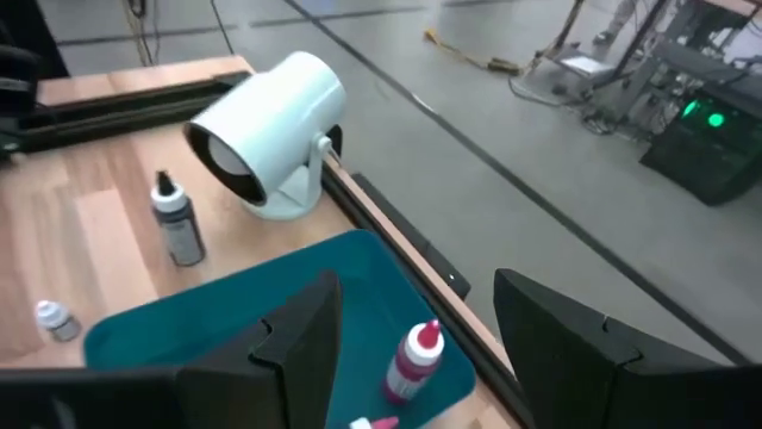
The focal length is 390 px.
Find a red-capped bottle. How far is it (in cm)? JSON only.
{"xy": [413, 365], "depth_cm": 29.4}
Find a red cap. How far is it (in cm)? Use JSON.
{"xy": [430, 333], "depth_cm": 28.2}
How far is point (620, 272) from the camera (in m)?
1.696
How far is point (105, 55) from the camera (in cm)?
232.5
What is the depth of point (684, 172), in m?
2.251
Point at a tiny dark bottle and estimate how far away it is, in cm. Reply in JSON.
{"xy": [173, 212], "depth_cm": 35.6}
